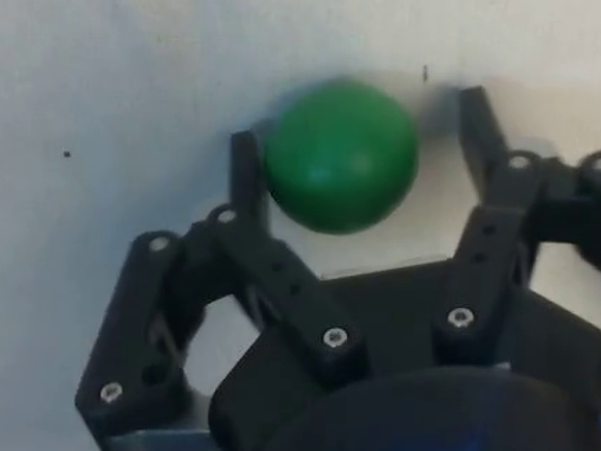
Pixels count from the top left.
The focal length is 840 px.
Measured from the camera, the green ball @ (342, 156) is 226 millimeters away.
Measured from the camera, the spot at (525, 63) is 252 millimeters away.
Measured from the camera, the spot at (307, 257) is 299 millimeters away.
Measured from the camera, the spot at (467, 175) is 278 millimeters away.
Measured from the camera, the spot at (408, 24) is 242 millimeters away.
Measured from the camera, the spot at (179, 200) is 279 millimeters away.
